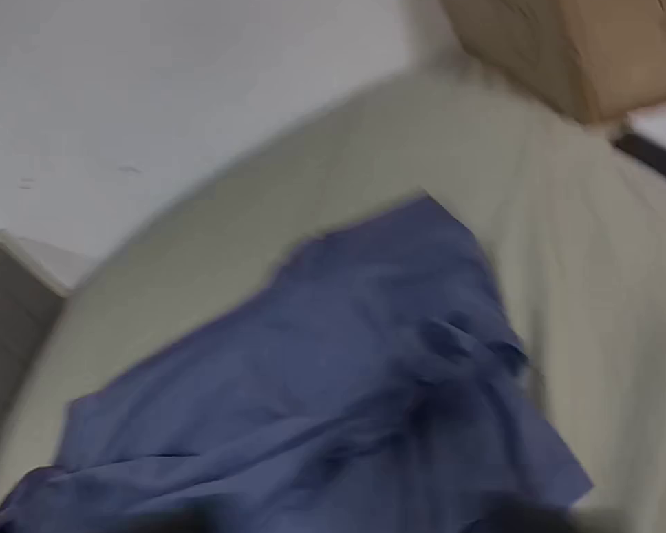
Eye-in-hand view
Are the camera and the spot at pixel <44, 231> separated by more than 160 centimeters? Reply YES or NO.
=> NO
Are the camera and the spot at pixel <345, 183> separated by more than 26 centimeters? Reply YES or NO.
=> YES
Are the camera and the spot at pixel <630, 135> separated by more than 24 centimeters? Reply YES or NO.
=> YES
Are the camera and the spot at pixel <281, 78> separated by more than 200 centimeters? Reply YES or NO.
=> NO
